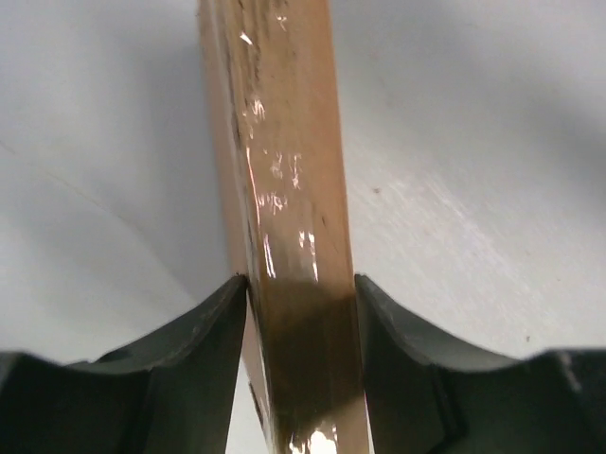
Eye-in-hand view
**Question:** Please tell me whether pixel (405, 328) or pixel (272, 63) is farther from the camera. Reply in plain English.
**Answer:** Pixel (272, 63) lies farther out.

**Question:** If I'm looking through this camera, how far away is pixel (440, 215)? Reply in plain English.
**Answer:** About 25.4 cm.

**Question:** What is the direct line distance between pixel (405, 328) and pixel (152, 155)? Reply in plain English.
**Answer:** Just about 19.1 cm.

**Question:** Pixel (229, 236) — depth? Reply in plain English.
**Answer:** Approximately 22.5 cm.

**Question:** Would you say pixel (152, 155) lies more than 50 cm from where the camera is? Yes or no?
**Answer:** no

